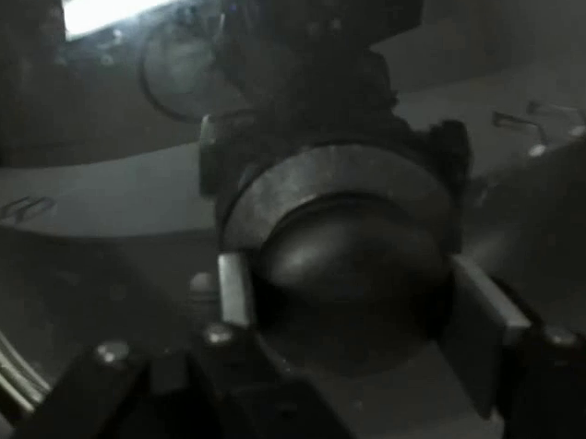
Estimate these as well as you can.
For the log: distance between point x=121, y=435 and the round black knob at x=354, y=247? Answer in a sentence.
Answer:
The direct distance between point x=121, y=435 and the round black knob at x=354, y=247 works out to 0.065 metres.
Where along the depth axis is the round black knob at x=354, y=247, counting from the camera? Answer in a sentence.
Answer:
The estimated depth of the round black knob at x=354, y=247 from the camera is 0.147 metres.
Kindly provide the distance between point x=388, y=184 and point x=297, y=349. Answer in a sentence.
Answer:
Point x=388, y=184 and point x=297, y=349 are 0.043 metres apart.
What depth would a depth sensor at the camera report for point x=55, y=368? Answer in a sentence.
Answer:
Point x=55, y=368 has a depth from the camera of 0.207 metres.
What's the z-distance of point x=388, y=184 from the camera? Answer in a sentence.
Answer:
Point x=388, y=184 appears at a camera distance of 0.156 metres.
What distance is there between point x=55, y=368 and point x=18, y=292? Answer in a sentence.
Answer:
Taking depth into account, point x=55, y=368 and point x=18, y=292 are 0.028 metres apart.
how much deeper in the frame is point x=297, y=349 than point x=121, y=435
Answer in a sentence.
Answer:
The depth of point x=297, y=349 exceeds that of point x=121, y=435 by 0.050 metres.
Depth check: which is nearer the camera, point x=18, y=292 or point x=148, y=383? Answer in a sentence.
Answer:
Out of point x=18, y=292 and point x=148, y=383, closest to the camera is point x=148, y=383.
